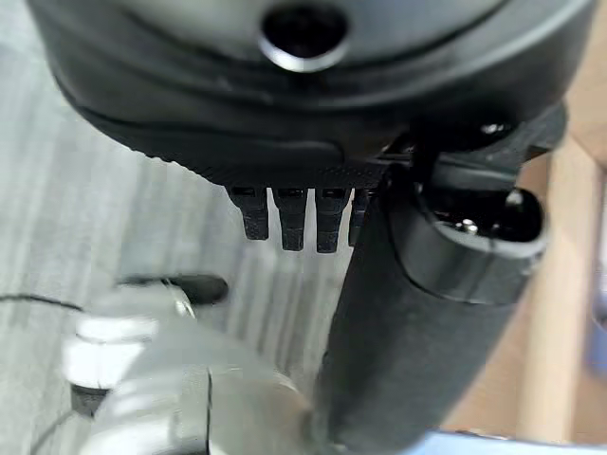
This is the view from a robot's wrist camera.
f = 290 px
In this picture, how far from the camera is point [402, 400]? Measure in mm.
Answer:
71
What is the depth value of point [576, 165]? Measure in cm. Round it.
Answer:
42
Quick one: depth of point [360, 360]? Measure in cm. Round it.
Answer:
7
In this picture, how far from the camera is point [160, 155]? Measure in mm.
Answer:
67
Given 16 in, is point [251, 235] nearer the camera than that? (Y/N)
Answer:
Y.
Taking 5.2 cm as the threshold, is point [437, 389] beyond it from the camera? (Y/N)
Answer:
Y.
